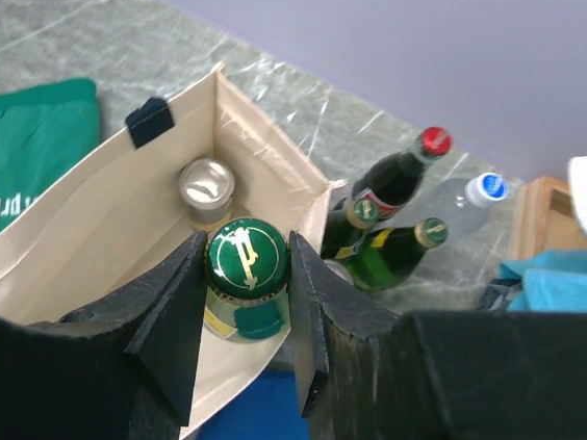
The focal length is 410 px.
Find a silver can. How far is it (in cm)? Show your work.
Position in the image: (206, 180)
Edges: (180, 191), (232, 197)
Size in the image = sqrt((232 - 180)**2 + (197 - 191)**2) = 52 px
Actual size ~ 5.3 cm
Distance from the camera = focal length * actual size / size in the image = 410 * 5.3 / 52 = 41.8 cm
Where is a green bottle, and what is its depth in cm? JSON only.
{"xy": [248, 258], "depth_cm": 12.7}
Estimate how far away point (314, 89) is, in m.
0.659
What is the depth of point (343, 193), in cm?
59.6
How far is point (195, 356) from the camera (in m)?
0.123
